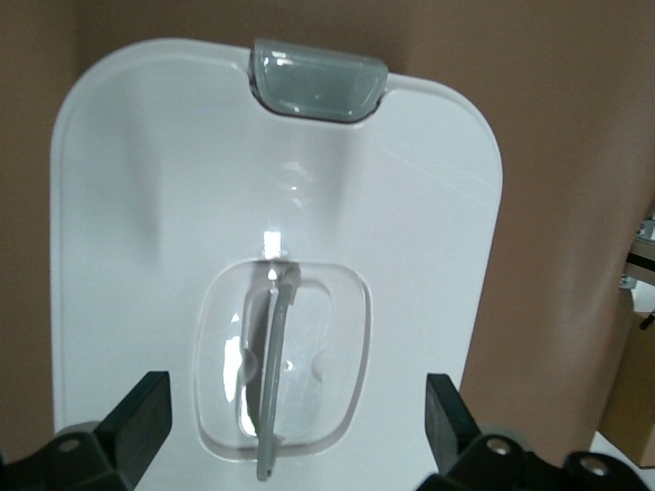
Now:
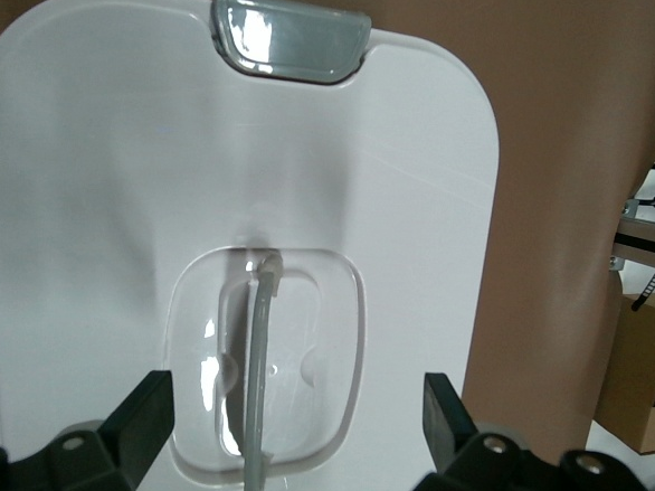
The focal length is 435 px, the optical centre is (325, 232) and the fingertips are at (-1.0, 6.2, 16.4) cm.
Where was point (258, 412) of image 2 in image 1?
[272, 401]
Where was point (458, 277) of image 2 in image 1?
[458, 292]
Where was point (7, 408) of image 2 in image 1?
[69, 383]
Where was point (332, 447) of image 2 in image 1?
[336, 435]
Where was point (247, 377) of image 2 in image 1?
[265, 370]
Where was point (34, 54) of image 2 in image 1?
[101, 100]
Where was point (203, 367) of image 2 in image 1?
[228, 359]
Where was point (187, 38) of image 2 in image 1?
[228, 84]
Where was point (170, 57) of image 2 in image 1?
[213, 100]
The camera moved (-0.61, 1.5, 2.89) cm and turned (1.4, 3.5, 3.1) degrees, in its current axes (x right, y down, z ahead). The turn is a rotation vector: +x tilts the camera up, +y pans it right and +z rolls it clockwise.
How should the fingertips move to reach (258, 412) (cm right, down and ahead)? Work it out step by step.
In image 1: (272, 401)
Lens distortion: small
With the camera's turn undone = (272, 401) rotated by (-1.4, -3.5, -3.1) degrees = (254, 418)
Parallax in y = 418 - 412 = 6 px, too small to triangulate
Depth by eye ≈ 19.2 cm
Right of the camera = (x - centre x) · depth / focal length = (258 - 325) · 19.2 / 435 = -3.0 cm
Down from the camera = (y - centre y) · depth / focal length = (412 - 232) · 19.2 / 435 = 7.9 cm
From the fingertips = (right, down, depth) - fingertips = (-3.0, 7.9, 19.2) - (-1.0, 6.2, 16.4) = (-2.0, 1.7, 2.8) cm
Between the fingers? no
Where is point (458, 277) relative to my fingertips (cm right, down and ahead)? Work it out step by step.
In image 1: (458, 292)
Lens distortion: small
With the camera's turn undone = (458, 292) rotated by (-1.4, -3.5, -3.1) degrees = (433, 295)
Parallax in x = 433 - 458 = -25 px
Pixels from centre = 433 - 325 = 108 px
Depth = (focal length · move right - pixels from centre · move ahead) / parallax = (435 · (-0.61) - 108 · 2.89) / (-25) = (-265.35 - 312.12) / (-25) = -577.47 / (-25) = 23.1 cm
Right of the camera = (x - centre x) · depth / focal length = (458 - 325) · 23.1 / 435 = 7.1 cm
Down from the camera = (y - centre y) · depth / focal length = (277 - 232) · 23.1 / 435 = 2.4 cm
From the fingertips = (right, down, depth) - fingertips = (7.1, 2.4, 23.1) - (-1.0, 6.2, 16.4) = (8.1, -3.8, 6.7) cm
Between the fingers? no
